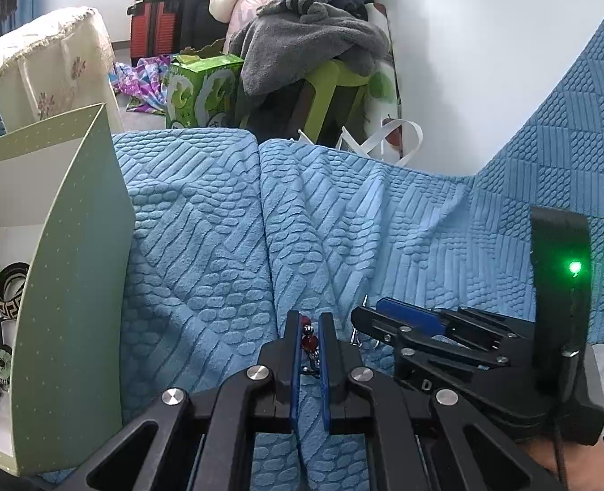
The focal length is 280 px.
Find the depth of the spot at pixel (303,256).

Maybe 0.215 m.

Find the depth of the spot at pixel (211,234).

Maybe 0.210 m.

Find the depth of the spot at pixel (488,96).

Maybe 0.417 m.

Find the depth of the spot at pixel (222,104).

Maybe 0.688 m.

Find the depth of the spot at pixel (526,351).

Maybe 0.107 m.

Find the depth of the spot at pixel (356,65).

Maybe 0.513 m.

